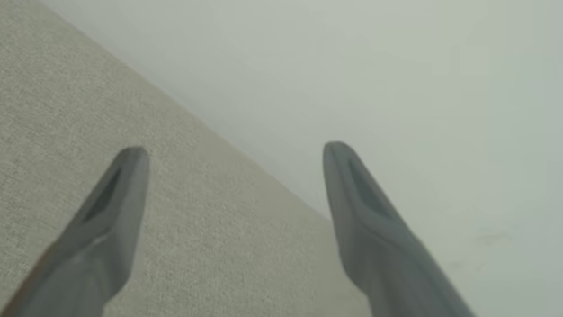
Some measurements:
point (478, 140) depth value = 0.765 m
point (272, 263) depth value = 0.390 m
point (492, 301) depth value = 1.068 m
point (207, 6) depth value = 0.559 m
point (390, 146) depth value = 0.744 m
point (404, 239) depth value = 0.078 m
